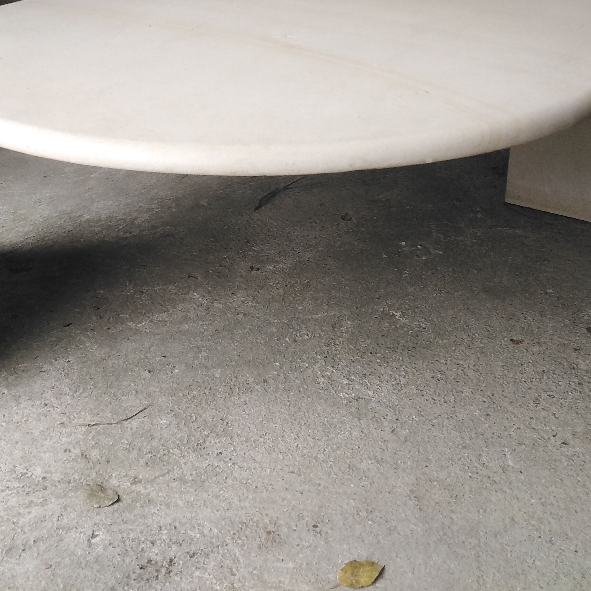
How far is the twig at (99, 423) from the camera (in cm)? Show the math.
Opposite edges: (60, 425), (149, 407)
Real span ≈ 10.8 cm
Span in the image = √((149 − 60)² + (425 − 407)²) = 91 px
Focal length ≈ 810 px
Depth = focal length × real span ÷ span in the image = 810 × 10.8 ÷ 91 = 96.1 cm
